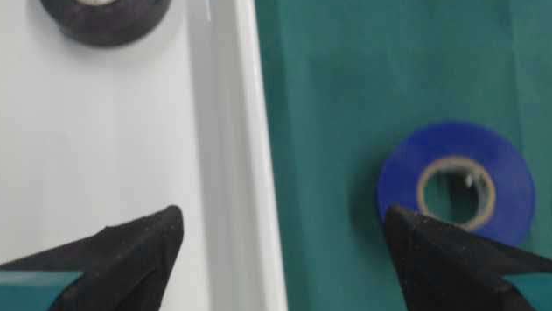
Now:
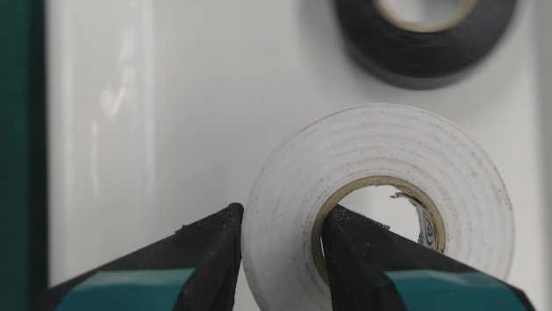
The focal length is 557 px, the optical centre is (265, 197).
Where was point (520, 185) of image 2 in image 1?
[177, 106]
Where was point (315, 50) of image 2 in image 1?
[36, 28]
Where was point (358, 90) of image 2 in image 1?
[66, 53]
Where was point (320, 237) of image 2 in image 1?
moved
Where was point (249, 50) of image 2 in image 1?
out of view
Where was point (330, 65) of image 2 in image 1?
[47, 37]
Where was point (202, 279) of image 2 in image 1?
on the gripper
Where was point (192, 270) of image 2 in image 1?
on the gripper
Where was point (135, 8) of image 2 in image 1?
out of view
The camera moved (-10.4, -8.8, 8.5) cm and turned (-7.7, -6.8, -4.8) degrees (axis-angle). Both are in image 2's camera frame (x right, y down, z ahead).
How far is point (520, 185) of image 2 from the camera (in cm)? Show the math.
In image 1: (177, 106)
Lens distortion: small
Corrected for the turn = (177, 106) rotated by (7.7, 6.8, 4.8) degrees = (253, 24)
Disparity in x = 253 - 520 = -267 px
Pixels from centre = 253 - 265 = -12 px
Depth = (focal length * move right - pixels from centre * move ahead) / disparity = (557 * (-10.4) - (-12) * 8.5) / (-267) = (-5792.8 - (-102)) / (-267) = -5690.8 / (-267) = 21.3 cm
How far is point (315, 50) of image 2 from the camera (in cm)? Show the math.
In image 1: (36, 28)
Lens distortion: small
Corrected for the turn = (36, 28) rotated by (7.7, 6.8, 4.8) degrees = (118, -65)
Disparity in x = 118 - 315 = -197 px
Pixels from centre = 118 - 265 = -147 px
Depth = (focal length * move right - pixels from centre * move ahead) / disparity = (557 * (-10.4) - (-147) * 8.5) / (-197) = (-5792.8 - (-1249.5)) / (-197) = -4543.3 / (-197) = 23.1 cm
